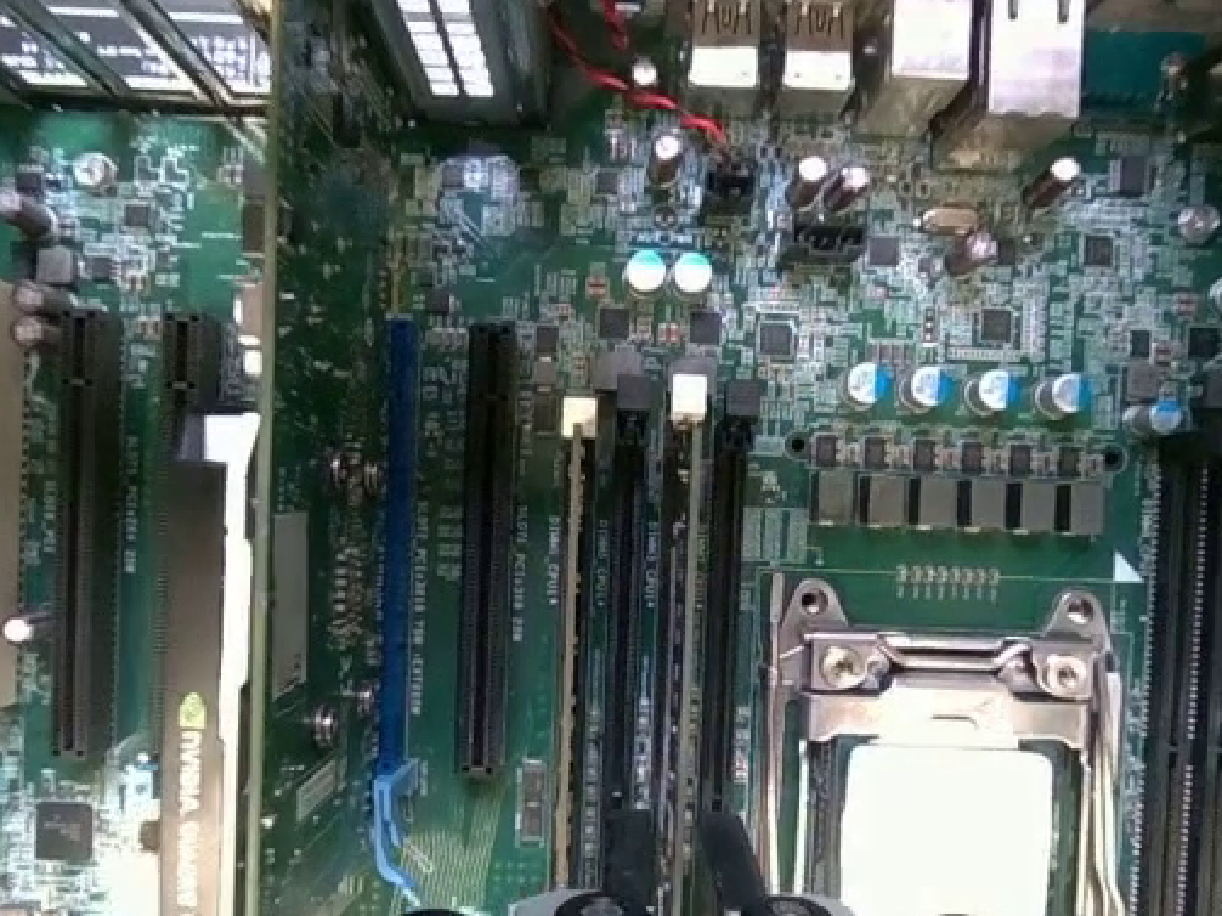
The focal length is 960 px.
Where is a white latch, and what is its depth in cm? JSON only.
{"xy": [686, 392], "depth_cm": 17.9}
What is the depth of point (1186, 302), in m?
0.198
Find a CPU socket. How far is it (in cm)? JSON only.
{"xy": [946, 807], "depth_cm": 19.3}
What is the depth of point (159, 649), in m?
0.197
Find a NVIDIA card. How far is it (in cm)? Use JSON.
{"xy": [207, 754], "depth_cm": 12.9}
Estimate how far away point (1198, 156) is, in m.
0.198
